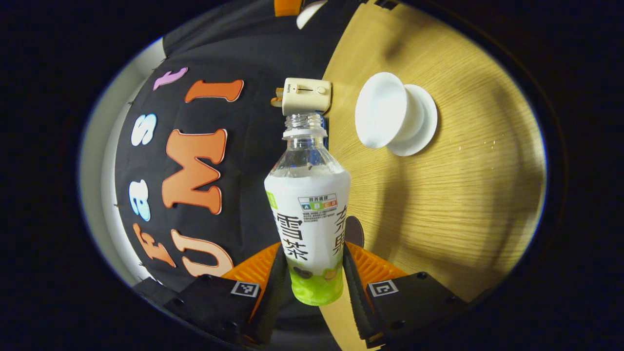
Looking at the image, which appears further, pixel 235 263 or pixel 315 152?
pixel 235 263

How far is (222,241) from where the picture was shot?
0.50m

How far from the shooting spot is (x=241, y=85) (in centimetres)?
47.6

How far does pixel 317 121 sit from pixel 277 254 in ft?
0.42

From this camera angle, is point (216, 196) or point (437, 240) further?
point (216, 196)

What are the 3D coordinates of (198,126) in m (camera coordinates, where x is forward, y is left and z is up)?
(0.458, 0.440, 0.230)

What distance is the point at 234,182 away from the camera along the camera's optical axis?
1.718 feet

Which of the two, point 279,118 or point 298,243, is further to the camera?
point 279,118

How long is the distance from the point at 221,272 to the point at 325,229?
721 mm

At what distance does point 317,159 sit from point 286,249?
8.2cm

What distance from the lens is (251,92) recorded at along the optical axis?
1.616 feet

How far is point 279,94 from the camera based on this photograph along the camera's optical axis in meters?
0.52

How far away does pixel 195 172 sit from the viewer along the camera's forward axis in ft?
1.51

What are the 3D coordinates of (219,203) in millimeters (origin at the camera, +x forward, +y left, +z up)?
(502, 342, -105)

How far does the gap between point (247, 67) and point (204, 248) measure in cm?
88.1

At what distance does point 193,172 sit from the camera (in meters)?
0.46

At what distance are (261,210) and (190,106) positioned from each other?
1.948 ft

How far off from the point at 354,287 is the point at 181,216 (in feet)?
2.14

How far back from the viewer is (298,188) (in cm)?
8.8

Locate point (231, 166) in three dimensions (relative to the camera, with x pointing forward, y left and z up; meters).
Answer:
(0.518, 0.291, 0.048)

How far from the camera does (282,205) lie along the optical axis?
9.5 centimetres
